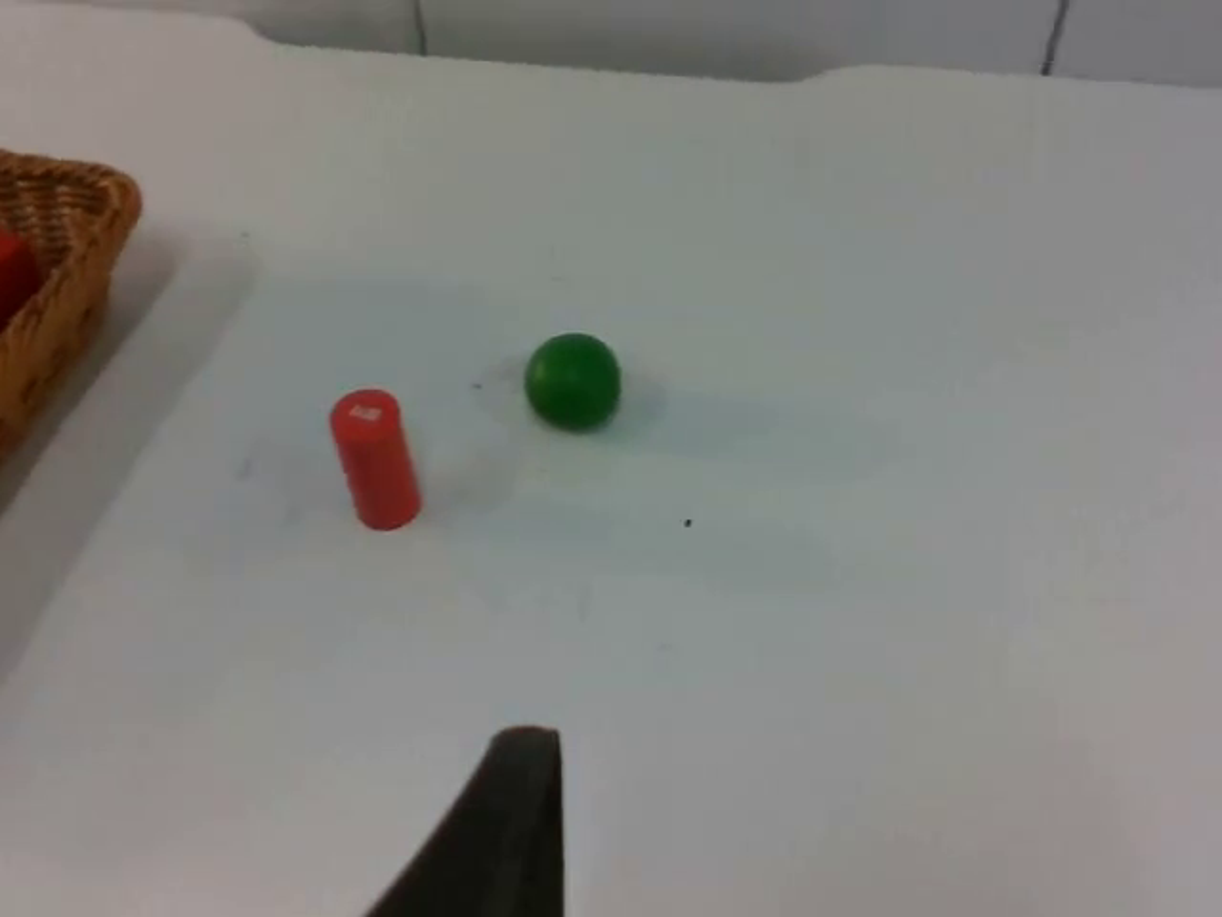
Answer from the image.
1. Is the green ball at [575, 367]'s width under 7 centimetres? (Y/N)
Y.
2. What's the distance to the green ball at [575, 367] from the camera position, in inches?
20.3
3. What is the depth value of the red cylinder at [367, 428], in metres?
0.463
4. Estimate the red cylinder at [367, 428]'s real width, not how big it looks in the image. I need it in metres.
0.026
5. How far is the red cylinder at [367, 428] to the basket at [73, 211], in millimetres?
243
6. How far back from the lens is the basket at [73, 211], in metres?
0.589
